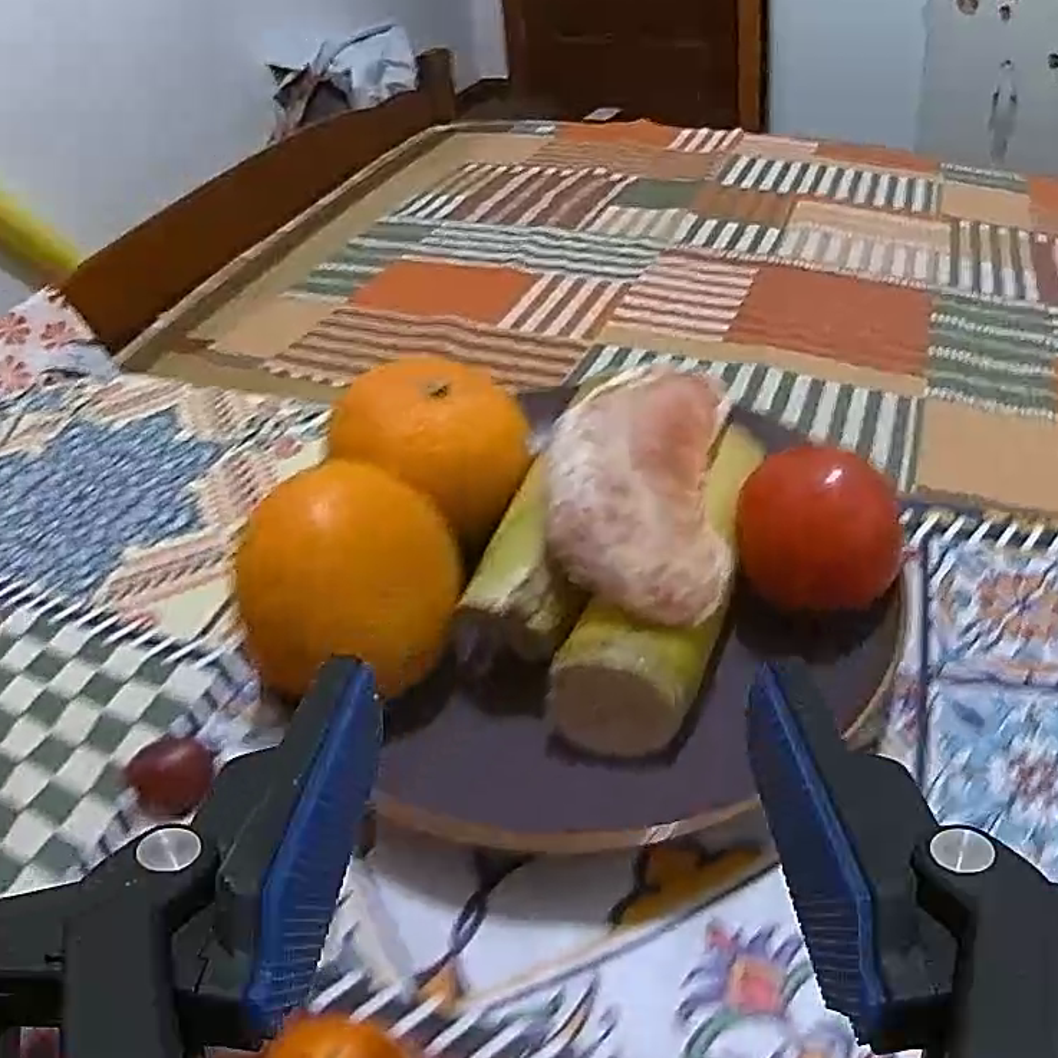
The tomato seen at x=820, y=529 has a width of 4.6 cm.
The z-distance from the camera to the tomato seen at x=820, y=529 is 22.8 cm.
The tomato seen at x=820, y=529 and the dark plum seen at x=168, y=770 sit about 18.9 cm from each other.
Looking through the camera, the peeled pomelo segment seen at x=638, y=503 is about 22.1 cm away.
